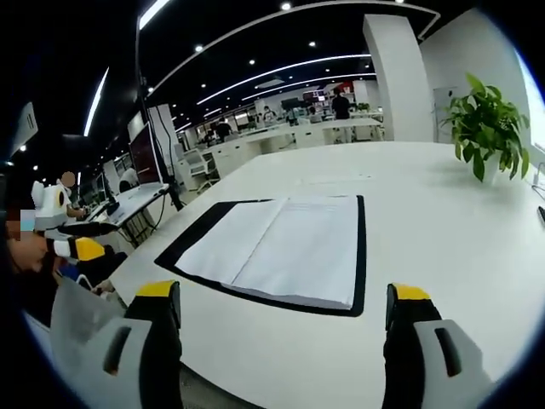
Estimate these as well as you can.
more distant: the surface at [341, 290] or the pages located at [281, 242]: The pages located at [281, 242].
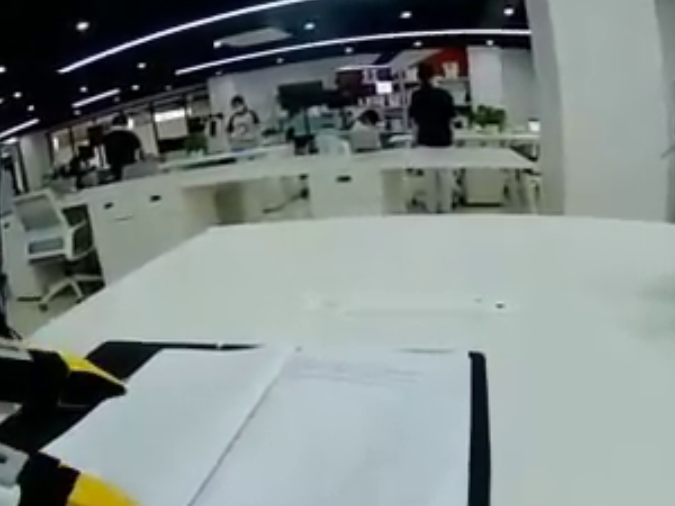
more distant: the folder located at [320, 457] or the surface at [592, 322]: The surface at [592, 322].
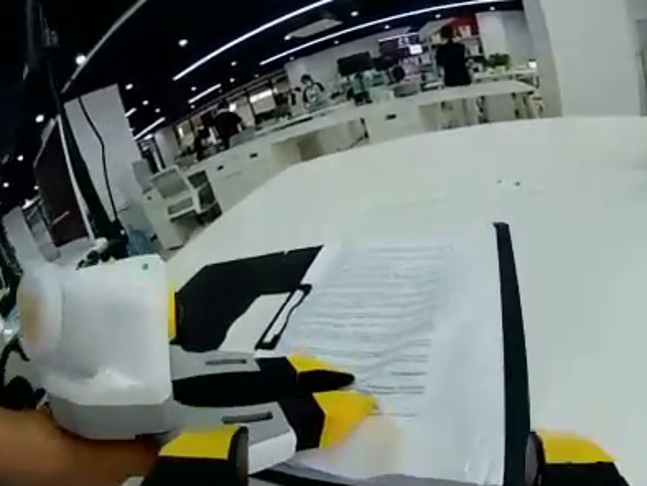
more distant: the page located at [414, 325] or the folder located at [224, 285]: The folder.
